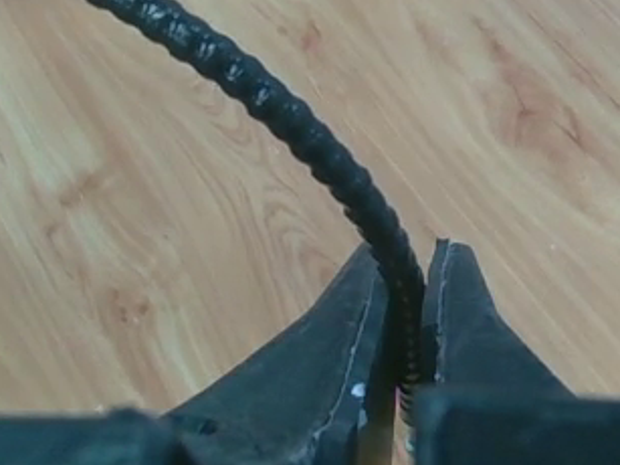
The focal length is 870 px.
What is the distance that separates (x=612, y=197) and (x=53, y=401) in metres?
0.344

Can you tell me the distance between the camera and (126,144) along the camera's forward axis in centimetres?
56.6

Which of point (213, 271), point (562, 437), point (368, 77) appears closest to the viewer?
point (562, 437)

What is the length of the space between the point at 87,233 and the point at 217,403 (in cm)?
46.6

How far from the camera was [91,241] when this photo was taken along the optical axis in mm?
533

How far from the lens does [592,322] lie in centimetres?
48.9

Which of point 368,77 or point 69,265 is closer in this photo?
point 69,265

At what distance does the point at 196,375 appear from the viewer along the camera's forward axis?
19.23 inches

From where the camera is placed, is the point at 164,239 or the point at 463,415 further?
the point at 164,239

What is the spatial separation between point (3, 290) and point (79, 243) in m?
0.047

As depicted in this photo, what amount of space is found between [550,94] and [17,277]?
352mm

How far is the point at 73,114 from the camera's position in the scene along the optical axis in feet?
1.904

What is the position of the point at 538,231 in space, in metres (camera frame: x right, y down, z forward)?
(0.141, -0.001, 0.520)

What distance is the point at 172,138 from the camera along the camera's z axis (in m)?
0.567

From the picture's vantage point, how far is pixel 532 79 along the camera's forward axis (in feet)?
1.895

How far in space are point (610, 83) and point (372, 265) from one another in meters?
0.502

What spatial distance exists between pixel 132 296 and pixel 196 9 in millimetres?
223

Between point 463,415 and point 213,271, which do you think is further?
point 213,271

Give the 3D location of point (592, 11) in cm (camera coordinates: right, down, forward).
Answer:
(20.9, -16.3, 60.7)

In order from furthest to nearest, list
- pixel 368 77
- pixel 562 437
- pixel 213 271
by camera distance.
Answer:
pixel 368 77 → pixel 213 271 → pixel 562 437

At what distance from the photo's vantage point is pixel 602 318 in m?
0.489

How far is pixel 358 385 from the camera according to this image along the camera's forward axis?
9.0 cm

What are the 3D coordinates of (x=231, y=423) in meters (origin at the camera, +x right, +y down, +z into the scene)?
(-0.006, 0.016, 0.077)
